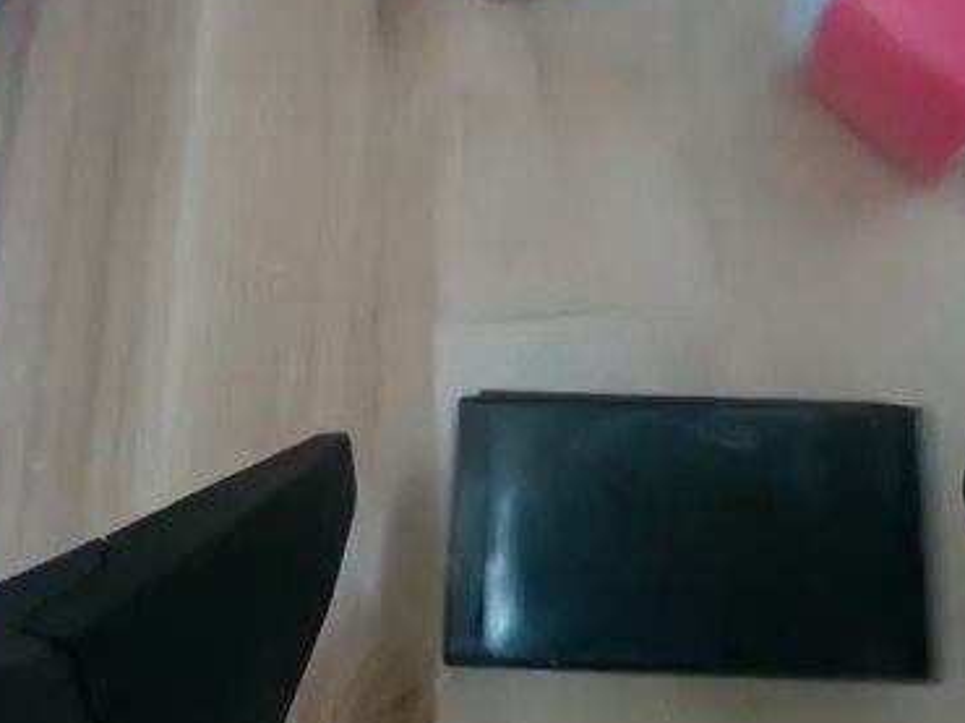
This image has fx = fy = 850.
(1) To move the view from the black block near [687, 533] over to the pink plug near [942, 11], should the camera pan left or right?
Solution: Right.
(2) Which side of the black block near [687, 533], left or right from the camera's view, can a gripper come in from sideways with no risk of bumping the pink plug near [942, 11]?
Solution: Left.
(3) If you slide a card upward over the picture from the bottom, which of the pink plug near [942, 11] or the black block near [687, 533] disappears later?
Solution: The pink plug.
